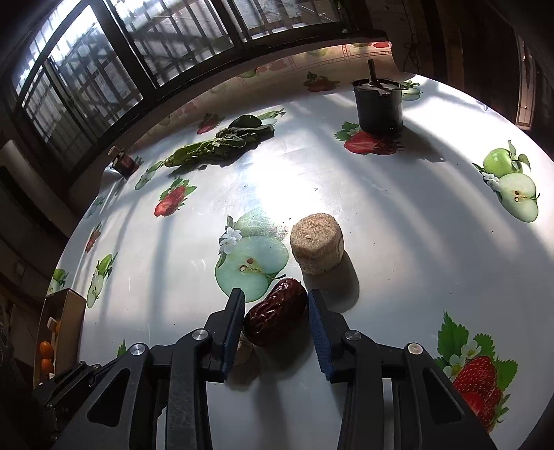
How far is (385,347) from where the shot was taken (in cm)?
7.2

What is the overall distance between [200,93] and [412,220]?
1182 mm

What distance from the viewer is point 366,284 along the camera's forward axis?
0.399 ft

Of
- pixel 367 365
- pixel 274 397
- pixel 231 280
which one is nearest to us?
pixel 367 365

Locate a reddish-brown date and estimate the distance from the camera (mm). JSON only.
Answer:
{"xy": [275, 317], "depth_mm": 109}

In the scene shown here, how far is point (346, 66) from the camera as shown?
332 mm

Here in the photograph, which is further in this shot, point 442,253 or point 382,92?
point 382,92

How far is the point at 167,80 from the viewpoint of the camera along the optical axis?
0.908m

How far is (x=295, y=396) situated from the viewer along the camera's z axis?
0.097 meters

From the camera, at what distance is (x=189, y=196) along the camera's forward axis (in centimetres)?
25.7

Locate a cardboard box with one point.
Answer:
(64, 322)

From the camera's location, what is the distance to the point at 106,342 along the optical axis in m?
0.164

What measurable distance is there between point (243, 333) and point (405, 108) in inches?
13.59

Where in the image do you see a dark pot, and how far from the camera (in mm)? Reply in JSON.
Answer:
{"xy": [379, 105], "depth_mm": 175}

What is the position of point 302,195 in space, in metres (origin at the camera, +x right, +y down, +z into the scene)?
(0.026, -0.039, 0.187)

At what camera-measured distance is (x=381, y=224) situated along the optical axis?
142mm

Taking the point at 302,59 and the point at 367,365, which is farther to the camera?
the point at 302,59

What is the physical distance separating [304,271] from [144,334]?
15.4 cm

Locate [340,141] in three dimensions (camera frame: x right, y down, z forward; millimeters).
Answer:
(77, -112, 219)

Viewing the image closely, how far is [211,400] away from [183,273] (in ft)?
0.370
